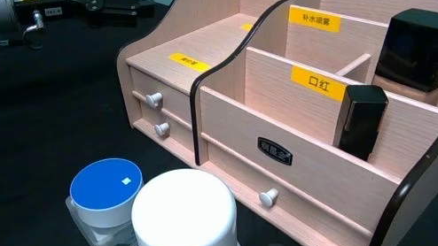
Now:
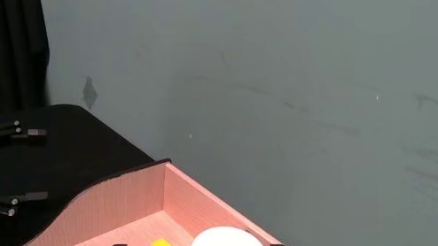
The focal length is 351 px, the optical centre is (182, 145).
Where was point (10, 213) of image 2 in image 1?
[133, 13]
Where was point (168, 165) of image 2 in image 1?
out of view
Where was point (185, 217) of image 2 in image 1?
[262, 5]
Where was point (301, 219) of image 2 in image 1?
hidden
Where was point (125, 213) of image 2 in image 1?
[215, 11]
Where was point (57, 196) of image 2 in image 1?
hidden
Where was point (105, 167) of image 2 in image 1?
hidden
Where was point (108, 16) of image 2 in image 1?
out of view
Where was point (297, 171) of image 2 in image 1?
out of view
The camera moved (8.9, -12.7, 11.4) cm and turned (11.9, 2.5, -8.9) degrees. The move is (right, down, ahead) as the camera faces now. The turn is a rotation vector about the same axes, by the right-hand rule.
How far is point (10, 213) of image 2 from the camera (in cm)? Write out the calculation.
In image 1: (133, 13)
Lens distortion: small
With the camera's turn undone = (133, 13) rotated by (-11.9, -2.5, 8.9) degrees = (135, 84)
Disparity in y = 84 - 213 = -129 px
Pixels from centre = 84 - 145 = -61 px
Depth = (focal length × move down - pixels from centre × move ahead) / disparity = (351 × (-12.7) - (-61) × 11.4) / (-129) = (-4457.7 - (-695.4)) / (-129) = -3762.3 / (-129) = 29.2 cm
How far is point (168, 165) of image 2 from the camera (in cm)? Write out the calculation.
In image 1: out of view, so can't triangulate
Depth by eye ≈ 32.7 cm
